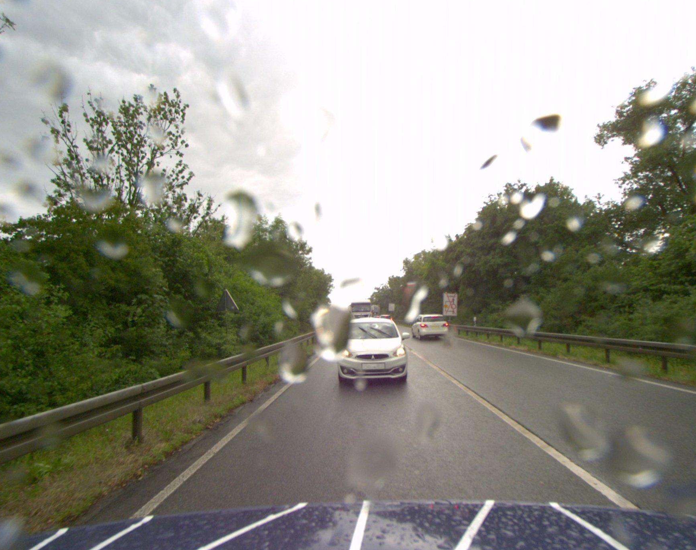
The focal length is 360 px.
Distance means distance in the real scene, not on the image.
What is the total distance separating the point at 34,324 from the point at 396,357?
276 inches

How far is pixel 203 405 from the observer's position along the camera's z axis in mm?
6416

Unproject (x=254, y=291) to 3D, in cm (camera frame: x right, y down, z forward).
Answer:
(-436, 87, 1751)

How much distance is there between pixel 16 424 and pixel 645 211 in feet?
97.4

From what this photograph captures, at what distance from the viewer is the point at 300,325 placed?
1237 inches

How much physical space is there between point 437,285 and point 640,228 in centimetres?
1972

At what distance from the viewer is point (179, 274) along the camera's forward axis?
38.6ft

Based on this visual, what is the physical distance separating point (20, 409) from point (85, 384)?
109cm

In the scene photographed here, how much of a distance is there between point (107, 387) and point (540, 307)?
19876mm

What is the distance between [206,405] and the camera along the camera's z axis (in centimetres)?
638

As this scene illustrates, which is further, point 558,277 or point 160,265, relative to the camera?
point 558,277

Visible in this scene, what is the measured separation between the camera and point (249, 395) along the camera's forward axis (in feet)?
24.2

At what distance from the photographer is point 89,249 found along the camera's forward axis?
898cm

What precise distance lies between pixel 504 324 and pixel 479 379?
16094mm

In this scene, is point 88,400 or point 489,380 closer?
point 88,400

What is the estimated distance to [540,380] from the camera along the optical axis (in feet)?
27.0

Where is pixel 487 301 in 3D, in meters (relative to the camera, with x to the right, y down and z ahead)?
(11.56, 2.29, 29.14)

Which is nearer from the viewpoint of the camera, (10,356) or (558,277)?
(10,356)

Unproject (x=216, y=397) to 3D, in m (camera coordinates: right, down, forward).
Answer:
(-2.63, 2.48, 7.24)

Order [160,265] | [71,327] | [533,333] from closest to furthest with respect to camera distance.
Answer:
[71,327] → [160,265] → [533,333]

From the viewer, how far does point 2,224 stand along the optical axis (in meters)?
8.03

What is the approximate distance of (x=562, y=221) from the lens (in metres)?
22.5

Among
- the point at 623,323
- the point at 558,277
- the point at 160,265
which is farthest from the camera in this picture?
the point at 558,277
